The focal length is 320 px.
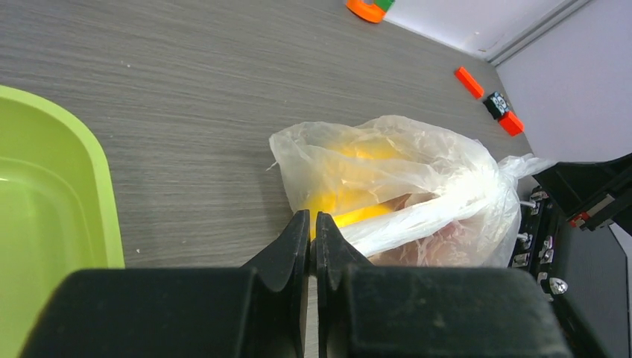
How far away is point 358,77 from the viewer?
0.512 metres

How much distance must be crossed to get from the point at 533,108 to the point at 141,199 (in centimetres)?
86.3

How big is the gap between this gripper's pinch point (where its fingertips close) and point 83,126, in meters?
0.165

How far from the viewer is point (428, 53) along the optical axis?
0.668 metres

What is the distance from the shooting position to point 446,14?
26.85 inches

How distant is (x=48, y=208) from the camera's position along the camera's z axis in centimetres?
23.9

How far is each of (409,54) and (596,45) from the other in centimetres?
42.1

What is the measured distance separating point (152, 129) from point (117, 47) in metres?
0.097

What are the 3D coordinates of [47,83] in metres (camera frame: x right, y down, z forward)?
(-0.234, -0.084, 0.277)

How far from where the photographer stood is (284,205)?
351mm

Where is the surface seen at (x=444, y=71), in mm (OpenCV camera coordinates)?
(271, -227, 675)

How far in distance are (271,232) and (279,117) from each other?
5.74 inches

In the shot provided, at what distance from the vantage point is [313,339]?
0.307 meters

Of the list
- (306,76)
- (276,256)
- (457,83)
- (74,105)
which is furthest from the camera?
(457,83)

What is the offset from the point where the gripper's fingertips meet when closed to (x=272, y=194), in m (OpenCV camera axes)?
(-0.044, -0.003, 0.199)

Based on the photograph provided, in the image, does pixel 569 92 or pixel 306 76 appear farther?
pixel 569 92

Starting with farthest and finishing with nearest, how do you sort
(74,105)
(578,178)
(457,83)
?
(457,83) > (578,178) > (74,105)

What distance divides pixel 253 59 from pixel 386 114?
0.727 ft

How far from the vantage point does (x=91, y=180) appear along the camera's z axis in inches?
8.03

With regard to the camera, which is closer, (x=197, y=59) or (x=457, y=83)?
(x=197, y=59)

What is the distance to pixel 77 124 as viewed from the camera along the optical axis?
0.203 m

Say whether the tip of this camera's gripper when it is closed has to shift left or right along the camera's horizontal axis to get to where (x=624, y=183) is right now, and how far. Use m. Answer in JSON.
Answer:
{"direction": "right", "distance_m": 0.300}

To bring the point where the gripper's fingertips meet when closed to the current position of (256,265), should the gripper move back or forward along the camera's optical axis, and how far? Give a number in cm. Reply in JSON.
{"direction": "back", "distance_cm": 6.4}

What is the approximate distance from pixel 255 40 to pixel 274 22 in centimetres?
5.7

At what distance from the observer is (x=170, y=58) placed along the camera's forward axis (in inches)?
13.77

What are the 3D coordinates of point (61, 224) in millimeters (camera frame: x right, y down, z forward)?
(-191, 33, 239)

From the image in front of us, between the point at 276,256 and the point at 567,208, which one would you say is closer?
the point at 276,256
